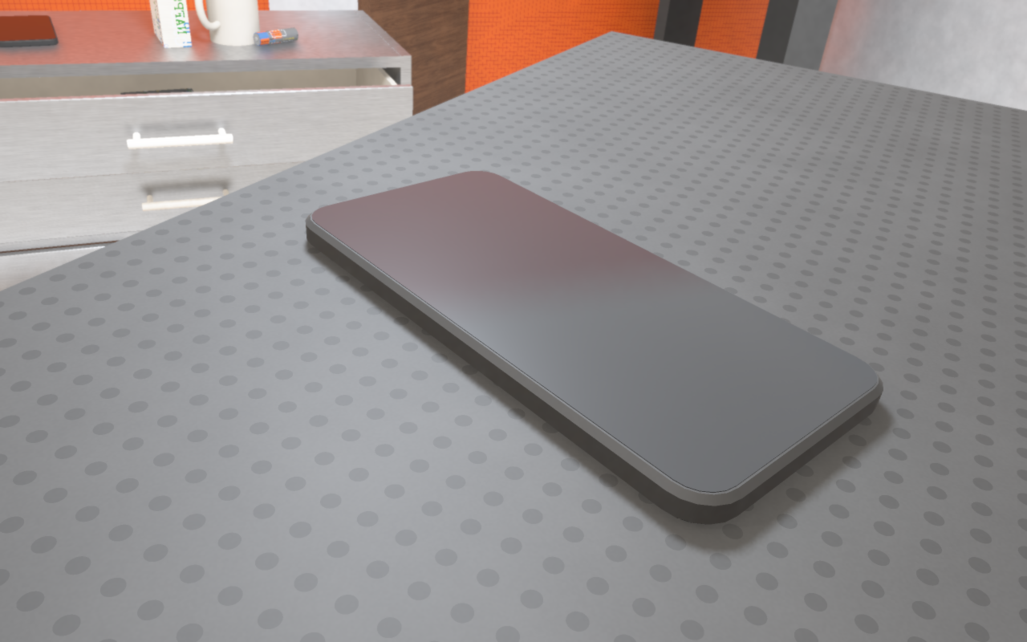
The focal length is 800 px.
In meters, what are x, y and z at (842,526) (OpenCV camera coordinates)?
(0.066, 0.041, 0.162)

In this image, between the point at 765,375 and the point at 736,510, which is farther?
the point at 765,375

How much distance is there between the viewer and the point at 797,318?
23.1 centimetres

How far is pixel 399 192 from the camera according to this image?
0.264 m

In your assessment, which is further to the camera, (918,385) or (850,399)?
(918,385)

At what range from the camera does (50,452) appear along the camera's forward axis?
0.162m

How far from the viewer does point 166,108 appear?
1.003 metres

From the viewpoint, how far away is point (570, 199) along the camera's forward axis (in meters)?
0.291

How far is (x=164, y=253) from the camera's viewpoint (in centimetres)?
23.5

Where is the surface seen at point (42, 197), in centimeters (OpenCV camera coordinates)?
(-62.9, -16.5, 107.4)

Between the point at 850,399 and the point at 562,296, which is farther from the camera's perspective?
the point at 562,296

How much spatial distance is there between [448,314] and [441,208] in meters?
0.064

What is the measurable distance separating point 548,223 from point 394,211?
0.048 metres

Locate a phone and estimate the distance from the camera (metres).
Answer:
(605, 339), 0.198 metres

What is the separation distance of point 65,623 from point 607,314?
135 mm

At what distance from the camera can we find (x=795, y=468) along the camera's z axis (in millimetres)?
171

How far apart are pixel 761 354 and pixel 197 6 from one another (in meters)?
1.107

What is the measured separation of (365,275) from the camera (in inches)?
8.78
